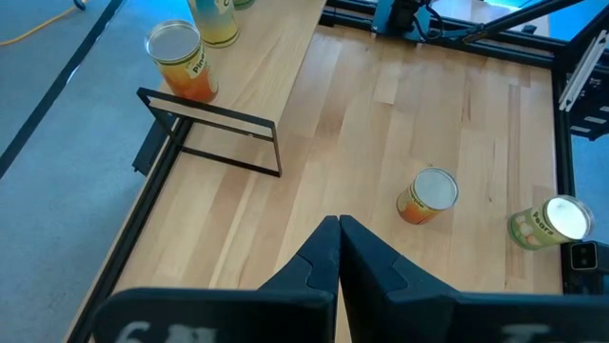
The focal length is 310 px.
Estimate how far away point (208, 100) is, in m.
0.458
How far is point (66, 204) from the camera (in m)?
1.408
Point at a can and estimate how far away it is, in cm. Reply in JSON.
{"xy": [430, 195], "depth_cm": 46.6}
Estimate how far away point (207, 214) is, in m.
0.545
